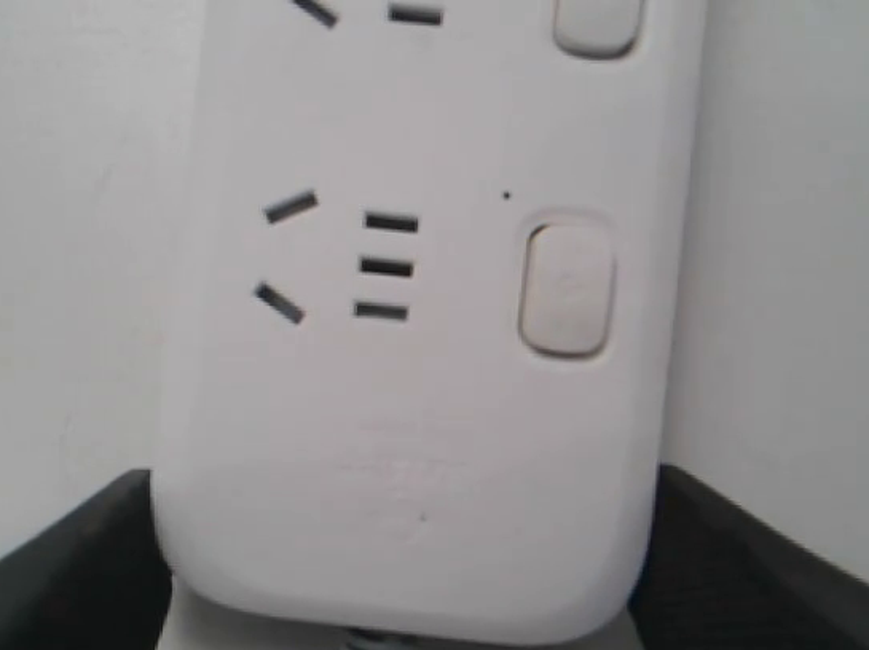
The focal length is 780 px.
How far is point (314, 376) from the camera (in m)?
0.106
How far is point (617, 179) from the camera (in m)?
0.108
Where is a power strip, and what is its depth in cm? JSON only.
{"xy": [420, 351], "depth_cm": 10.6}
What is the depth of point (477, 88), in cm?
10.8
